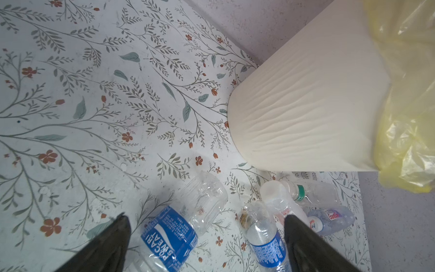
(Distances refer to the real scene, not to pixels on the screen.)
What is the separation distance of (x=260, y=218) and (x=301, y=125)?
16.7 centimetres

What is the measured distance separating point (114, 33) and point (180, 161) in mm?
235

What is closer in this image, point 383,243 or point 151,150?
point 151,150

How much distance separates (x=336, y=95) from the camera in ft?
0.625

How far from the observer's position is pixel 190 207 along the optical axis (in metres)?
0.272

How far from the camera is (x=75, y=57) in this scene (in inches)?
8.95

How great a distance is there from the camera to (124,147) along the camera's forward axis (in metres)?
0.240

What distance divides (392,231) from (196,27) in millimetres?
897

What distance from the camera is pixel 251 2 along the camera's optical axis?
40.1 cm

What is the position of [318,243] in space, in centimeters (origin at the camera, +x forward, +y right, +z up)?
(7.5, 4.4, -4.4)

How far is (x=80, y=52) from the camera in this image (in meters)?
0.231

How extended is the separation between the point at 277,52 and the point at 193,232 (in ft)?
0.986

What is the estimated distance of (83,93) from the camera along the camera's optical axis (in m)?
0.223

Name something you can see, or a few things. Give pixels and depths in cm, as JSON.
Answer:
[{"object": "blue-label bottle", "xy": [171, 237], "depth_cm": 19.5}]

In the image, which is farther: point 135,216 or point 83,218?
point 135,216

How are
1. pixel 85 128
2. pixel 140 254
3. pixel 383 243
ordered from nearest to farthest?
pixel 140 254
pixel 85 128
pixel 383 243

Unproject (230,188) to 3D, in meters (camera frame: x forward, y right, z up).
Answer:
(0.332, 0.025, -0.099)

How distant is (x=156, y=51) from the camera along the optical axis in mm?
305
